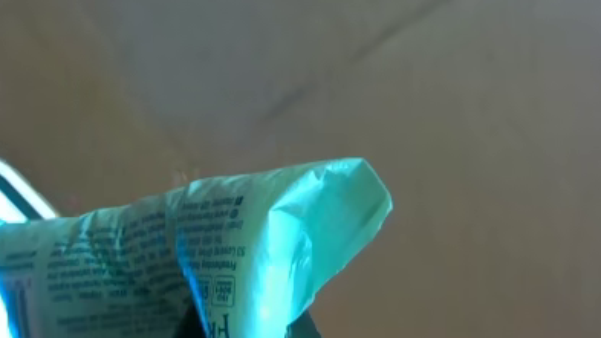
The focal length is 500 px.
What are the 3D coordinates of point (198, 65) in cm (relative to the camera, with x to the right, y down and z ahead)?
(-5.4, -5.4, 25.2)

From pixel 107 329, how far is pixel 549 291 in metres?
0.29

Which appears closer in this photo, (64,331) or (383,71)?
(64,331)

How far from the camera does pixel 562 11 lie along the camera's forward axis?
0.25 meters

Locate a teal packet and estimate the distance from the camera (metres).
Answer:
(222, 250), 0.083 metres

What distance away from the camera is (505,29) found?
0.825 ft

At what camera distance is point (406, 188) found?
288mm

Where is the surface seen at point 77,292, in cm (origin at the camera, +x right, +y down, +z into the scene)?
(-4.9, 2.7, 10.4)

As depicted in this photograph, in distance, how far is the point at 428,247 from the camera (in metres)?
0.31

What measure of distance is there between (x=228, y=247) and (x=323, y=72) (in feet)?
0.61

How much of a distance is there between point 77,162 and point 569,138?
0.27 metres

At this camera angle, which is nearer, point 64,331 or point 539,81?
point 64,331

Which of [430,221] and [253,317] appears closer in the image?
[253,317]

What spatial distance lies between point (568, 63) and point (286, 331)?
23.9 centimetres

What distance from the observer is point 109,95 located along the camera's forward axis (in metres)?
0.26

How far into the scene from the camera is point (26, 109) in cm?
25.8

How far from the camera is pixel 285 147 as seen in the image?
0.898ft

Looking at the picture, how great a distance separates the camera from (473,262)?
1.022ft
